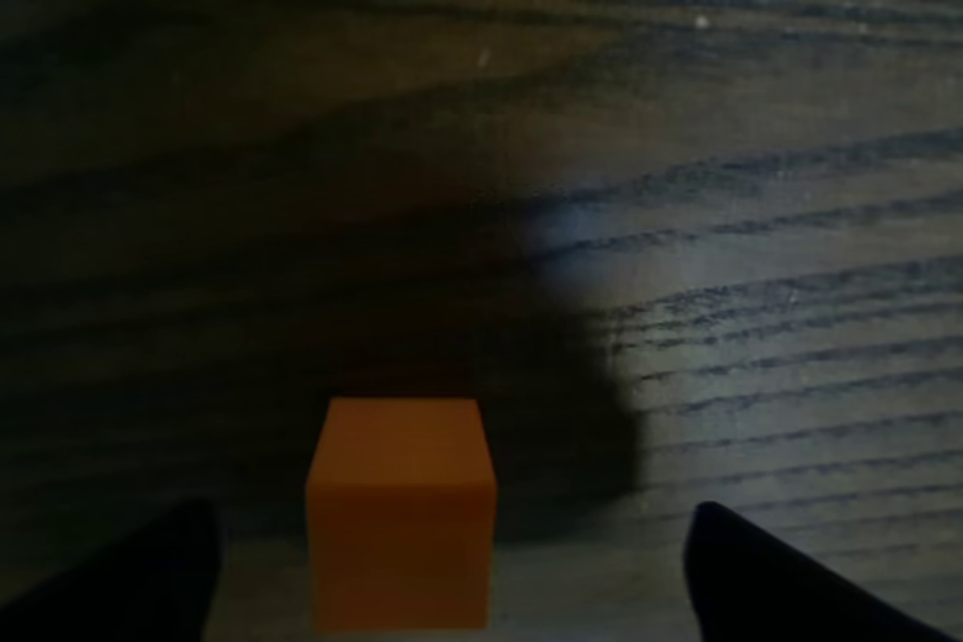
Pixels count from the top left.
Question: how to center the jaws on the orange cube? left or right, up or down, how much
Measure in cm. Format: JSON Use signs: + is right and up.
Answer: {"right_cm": -0.5, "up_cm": 2.2}

